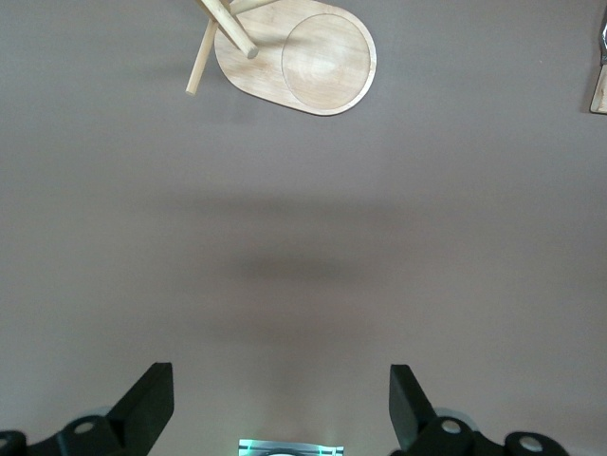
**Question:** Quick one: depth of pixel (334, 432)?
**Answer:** About 26.4 inches

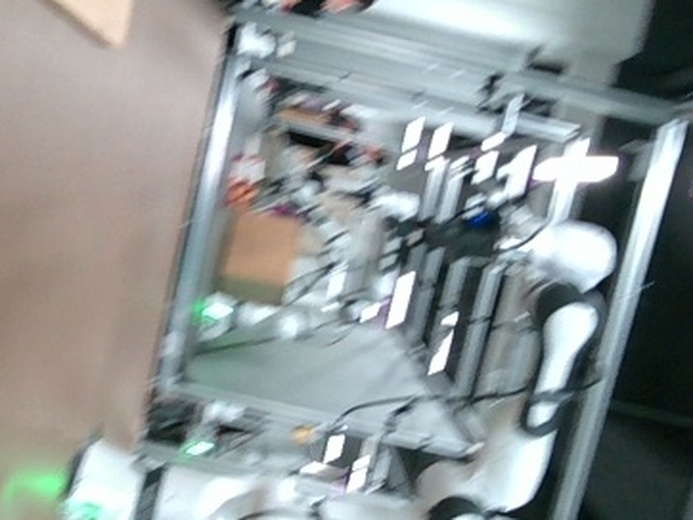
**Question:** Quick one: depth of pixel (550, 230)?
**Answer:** About 47.4 inches

